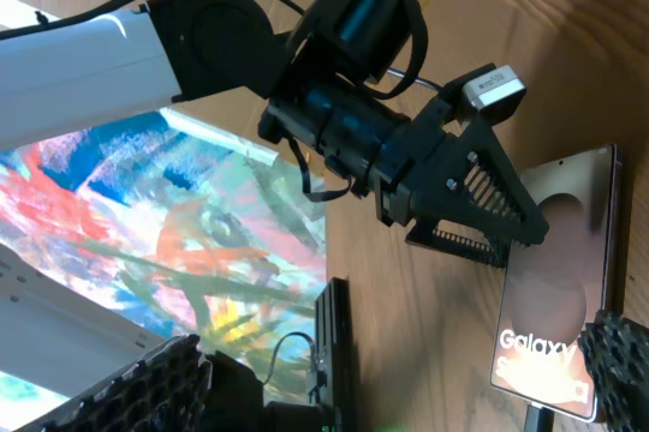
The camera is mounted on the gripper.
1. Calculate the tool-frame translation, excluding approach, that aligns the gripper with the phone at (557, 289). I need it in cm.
It's 11.1 centimeters to the right and 7.3 centimeters down.
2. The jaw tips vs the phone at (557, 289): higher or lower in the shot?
In the shot, the jaw tips appear lower than the phone at (557, 289).
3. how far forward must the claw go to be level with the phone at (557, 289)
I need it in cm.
Around 13.0 centimeters forward.
